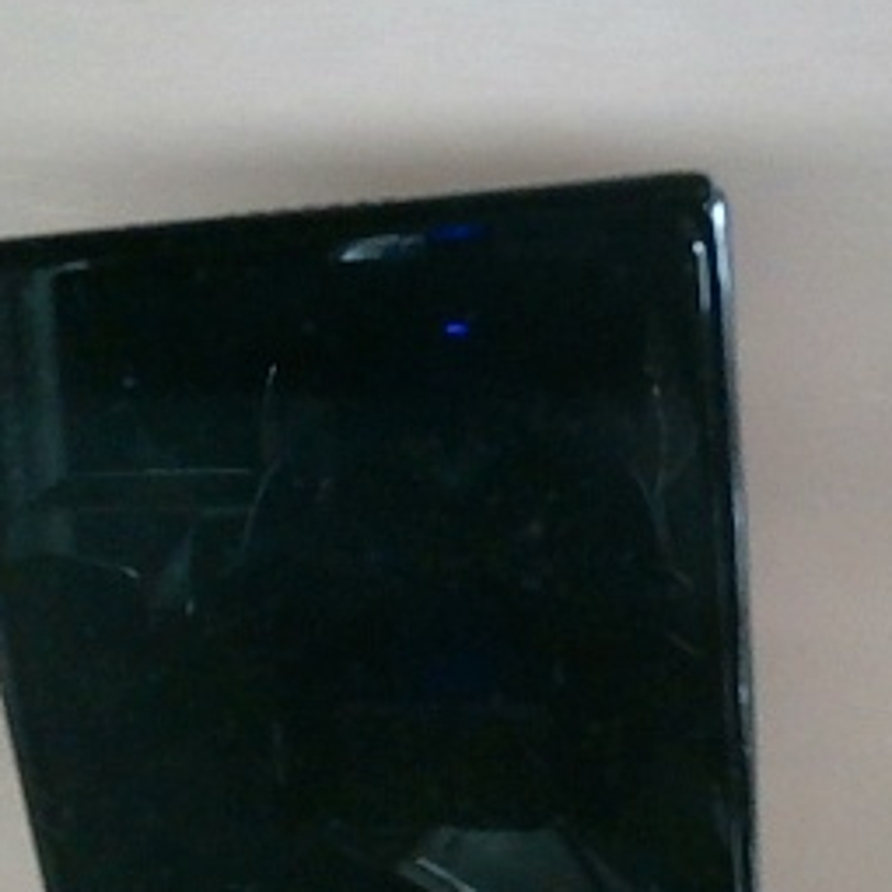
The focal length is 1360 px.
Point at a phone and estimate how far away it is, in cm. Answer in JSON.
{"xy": [351, 501], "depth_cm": 12.0}
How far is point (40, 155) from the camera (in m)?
0.231
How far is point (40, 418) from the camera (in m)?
0.120
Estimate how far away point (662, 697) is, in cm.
12.4
